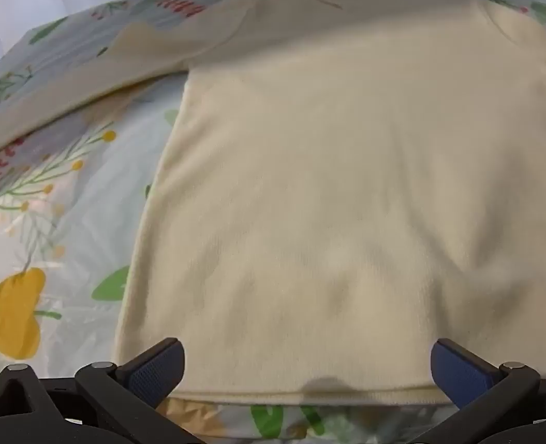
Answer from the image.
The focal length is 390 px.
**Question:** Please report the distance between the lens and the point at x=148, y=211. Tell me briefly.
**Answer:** The estimated depth of the point at x=148, y=211 from the camera is 272 mm.

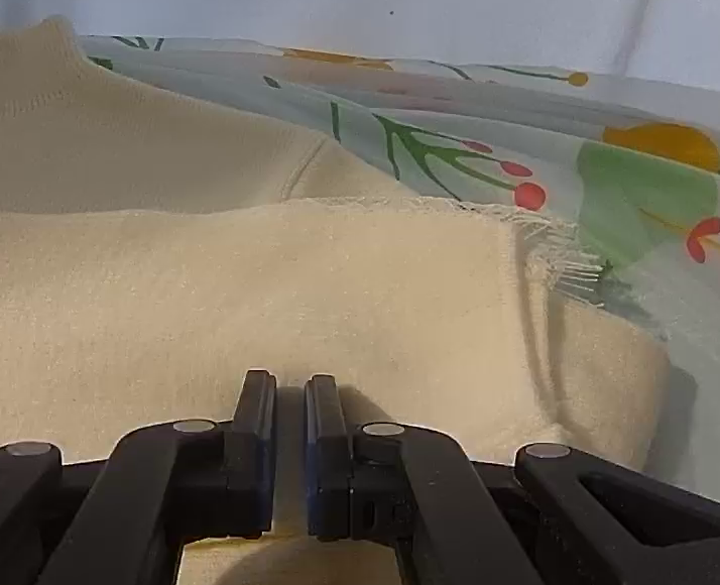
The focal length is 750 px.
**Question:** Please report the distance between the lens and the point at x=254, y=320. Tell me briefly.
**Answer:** The estimated depth of the point at x=254, y=320 from the camera is 173 mm.

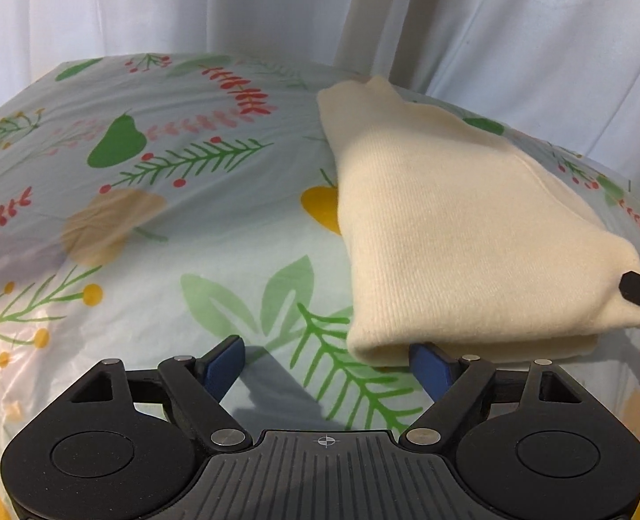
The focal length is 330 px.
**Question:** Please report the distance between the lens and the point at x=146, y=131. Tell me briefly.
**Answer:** The estimated depth of the point at x=146, y=131 from the camera is 260 mm.

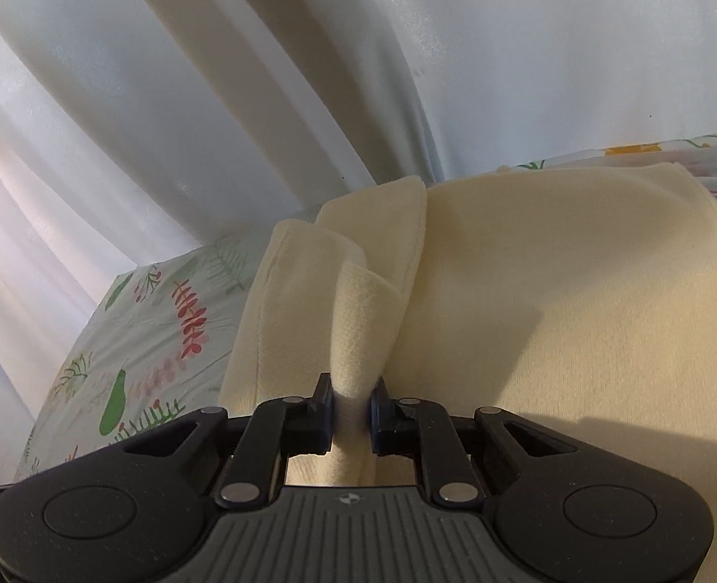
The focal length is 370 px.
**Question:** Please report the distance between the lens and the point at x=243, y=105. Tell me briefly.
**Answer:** The estimated depth of the point at x=243, y=105 from the camera is 285 mm.

